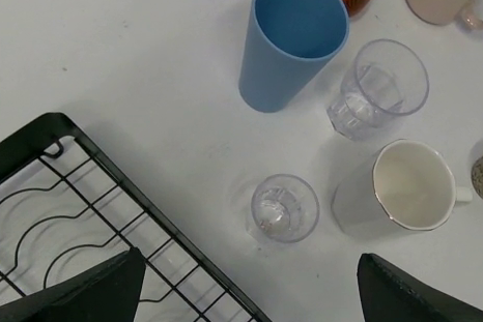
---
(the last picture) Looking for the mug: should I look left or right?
right
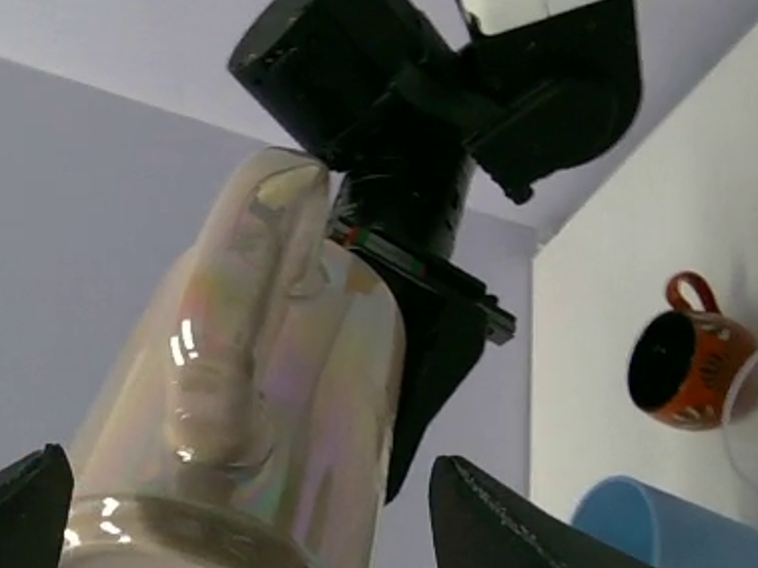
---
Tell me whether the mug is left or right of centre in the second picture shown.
left
